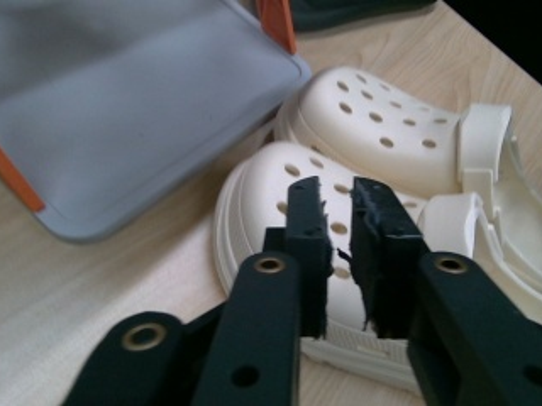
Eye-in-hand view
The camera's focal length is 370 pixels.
### Please report the distance between the lens and the surface at (353,149).
0.236 meters

### does the surface at (317,63) sit closer to the lens than the surface at (7,168) does
Reply YES or NO.
NO

### How far back from the lens is the surface at (70,291)?
0.212 meters

### Can you tell if the surface at (117,51) is closer to the camera than the surface at (90,285)? Reply YES or NO.
NO

### I'd like the distance from the camera to the surface at (322,279).
0.080 meters

### Please compute the straight-line distance between the surface at (7,168) and the surface at (90,285).
0.074 meters

